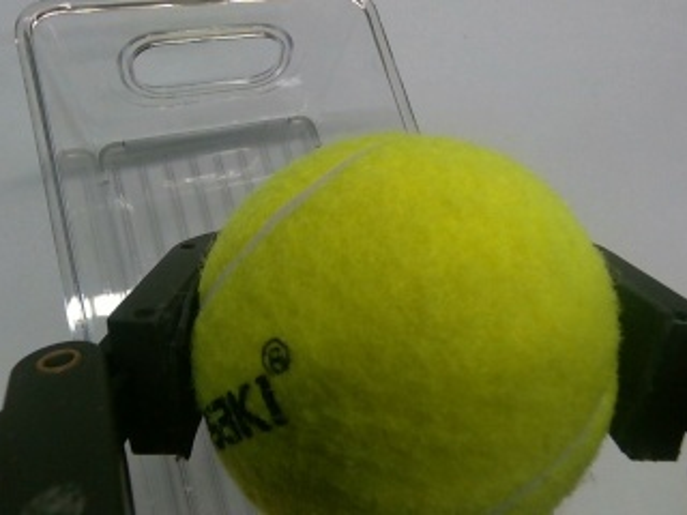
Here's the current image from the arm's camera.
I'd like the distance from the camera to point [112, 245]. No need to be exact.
about 18 cm
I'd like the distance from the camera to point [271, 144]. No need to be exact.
about 21 cm
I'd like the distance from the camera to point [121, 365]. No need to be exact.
about 7 cm
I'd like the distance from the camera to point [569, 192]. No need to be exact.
about 24 cm
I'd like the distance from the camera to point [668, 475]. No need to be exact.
about 22 cm
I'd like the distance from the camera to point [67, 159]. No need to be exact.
about 18 cm
